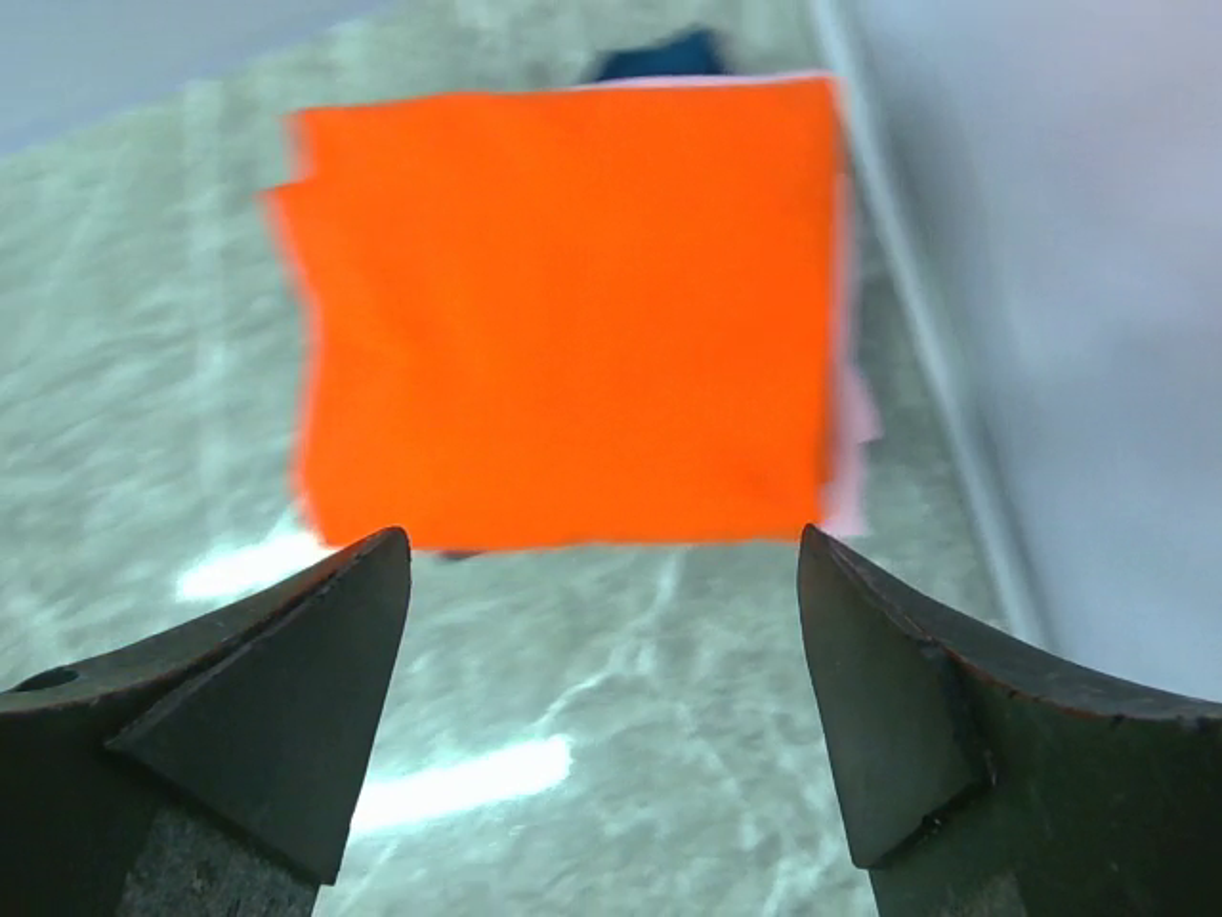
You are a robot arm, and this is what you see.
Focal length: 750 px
Query: Give a pixel on the folded orange-red t-shirt, and its distance along the optical axis in mm.
Result: 573,306, 308 mm
